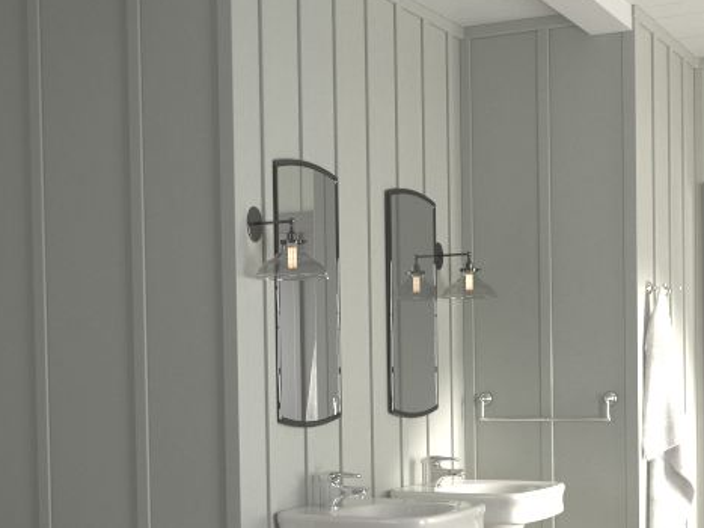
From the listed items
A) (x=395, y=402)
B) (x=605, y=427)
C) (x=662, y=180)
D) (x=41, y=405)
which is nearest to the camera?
(x=41, y=405)

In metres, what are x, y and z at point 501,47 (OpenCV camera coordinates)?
(0.63, -0.90, 5.67)

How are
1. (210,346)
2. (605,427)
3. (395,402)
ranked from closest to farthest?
(210,346)
(395,402)
(605,427)

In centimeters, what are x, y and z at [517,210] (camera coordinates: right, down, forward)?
(69, -22, 558)

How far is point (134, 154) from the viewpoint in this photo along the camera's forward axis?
14.1 feet

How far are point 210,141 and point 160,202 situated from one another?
26 centimetres

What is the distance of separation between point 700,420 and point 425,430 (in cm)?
161

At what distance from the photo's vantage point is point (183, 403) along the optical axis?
4178 mm

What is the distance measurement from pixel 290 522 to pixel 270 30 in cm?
157

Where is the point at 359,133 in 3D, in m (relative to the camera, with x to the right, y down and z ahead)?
(0.03, -0.46, 4.89)

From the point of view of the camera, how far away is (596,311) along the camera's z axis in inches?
212

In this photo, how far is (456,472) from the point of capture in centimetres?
505

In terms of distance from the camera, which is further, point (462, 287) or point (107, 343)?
point (462, 287)

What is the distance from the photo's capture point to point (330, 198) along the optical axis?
4635 millimetres

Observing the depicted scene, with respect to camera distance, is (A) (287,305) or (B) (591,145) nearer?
(A) (287,305)

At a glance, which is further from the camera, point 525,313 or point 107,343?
point 525,313

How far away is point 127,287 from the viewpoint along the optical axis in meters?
4.30

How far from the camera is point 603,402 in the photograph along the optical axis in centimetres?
535

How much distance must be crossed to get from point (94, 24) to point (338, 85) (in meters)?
0.85

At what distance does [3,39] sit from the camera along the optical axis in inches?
181

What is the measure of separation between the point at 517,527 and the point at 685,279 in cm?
169

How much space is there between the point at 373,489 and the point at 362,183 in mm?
1114

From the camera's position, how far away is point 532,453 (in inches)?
215
